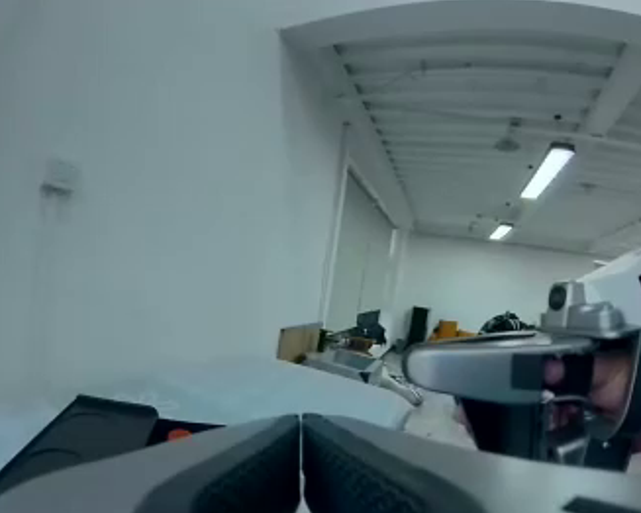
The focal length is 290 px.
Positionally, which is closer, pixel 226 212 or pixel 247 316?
pixel 226 212

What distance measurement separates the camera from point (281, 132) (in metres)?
1.557

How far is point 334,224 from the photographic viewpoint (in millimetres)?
2378

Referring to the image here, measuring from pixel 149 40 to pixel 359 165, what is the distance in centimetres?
248.4

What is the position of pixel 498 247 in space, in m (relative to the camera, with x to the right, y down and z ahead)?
(3.398, -0.195, 5.220)

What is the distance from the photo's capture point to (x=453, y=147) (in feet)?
9.372

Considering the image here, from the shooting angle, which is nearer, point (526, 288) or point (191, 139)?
point (191, 139)

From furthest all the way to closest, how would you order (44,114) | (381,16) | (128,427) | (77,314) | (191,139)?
(381,16) → (191,139) → (77,314) → (44,114) → (128,427)

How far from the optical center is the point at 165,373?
700mm

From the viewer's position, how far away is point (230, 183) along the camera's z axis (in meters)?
1.236

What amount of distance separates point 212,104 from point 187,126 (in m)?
0.174

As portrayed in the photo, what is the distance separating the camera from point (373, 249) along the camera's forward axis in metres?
4.263

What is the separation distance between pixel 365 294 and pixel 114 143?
3.797m

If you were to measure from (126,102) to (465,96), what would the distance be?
2.285m

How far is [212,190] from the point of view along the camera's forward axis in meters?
1.144

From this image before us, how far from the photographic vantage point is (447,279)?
17.743ft

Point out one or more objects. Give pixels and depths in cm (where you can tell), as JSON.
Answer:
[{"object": "red cap", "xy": [177, 433]}, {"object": "box", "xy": [77, 429], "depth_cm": 28.7}]

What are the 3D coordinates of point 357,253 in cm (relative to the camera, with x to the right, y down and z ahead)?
(45.6, -3.8, 360.6)
